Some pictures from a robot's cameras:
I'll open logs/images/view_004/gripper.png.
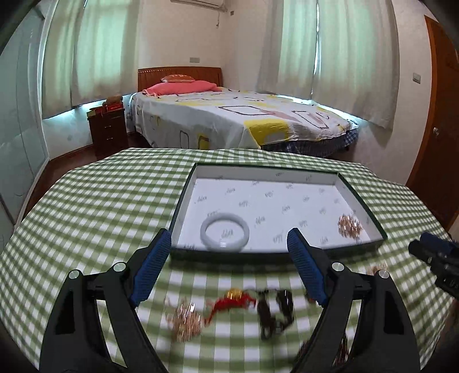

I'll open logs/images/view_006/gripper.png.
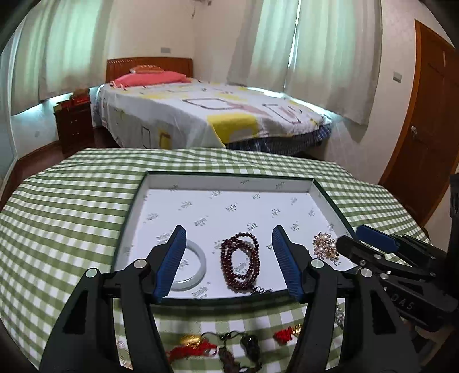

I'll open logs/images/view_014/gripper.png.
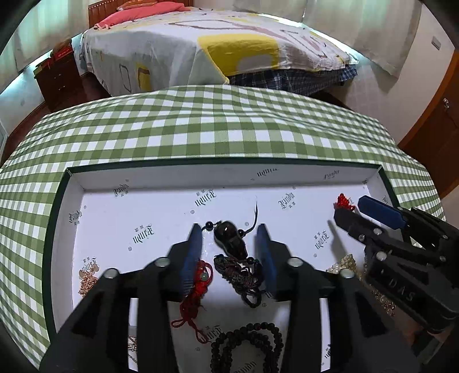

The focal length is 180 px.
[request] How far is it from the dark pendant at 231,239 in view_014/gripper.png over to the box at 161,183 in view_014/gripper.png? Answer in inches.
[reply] ~2.9 in.
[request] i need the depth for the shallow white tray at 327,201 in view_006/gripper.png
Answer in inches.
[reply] ~11.7 in.
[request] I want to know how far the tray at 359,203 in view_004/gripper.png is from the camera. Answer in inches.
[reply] ~11.0 in.
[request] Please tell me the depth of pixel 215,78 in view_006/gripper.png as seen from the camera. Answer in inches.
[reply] ~85.7 in.
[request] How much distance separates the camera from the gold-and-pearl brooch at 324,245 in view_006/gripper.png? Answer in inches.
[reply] ~8.9 in.
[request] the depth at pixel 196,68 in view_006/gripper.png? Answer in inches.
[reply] ~91.3 in.
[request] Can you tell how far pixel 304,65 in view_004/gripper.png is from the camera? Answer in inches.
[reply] ~55.8 in.
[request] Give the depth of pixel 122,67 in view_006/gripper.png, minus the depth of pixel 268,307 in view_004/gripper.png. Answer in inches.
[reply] 55.3 in.
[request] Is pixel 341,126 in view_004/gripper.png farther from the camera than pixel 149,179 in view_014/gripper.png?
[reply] Yes.
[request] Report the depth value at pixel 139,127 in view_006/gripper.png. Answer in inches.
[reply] ~29.8 in.
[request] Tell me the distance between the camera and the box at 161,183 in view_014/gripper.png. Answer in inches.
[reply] ~5.5 in.
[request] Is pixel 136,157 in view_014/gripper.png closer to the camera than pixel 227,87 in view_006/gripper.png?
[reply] Yes.
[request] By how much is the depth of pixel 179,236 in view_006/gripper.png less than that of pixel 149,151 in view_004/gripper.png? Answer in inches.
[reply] 17.4 in.
